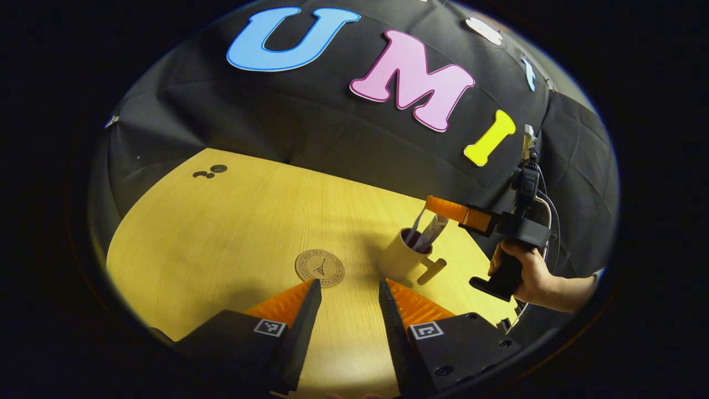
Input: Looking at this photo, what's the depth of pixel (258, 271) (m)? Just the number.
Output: 0.228
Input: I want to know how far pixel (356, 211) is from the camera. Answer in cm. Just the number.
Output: 49.3
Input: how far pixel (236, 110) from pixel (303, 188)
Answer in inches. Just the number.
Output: 14.2
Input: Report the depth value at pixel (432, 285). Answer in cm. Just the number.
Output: 33.0
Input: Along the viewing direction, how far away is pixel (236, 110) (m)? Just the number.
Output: 0.377
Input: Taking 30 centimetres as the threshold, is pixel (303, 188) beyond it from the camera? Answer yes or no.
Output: Yes
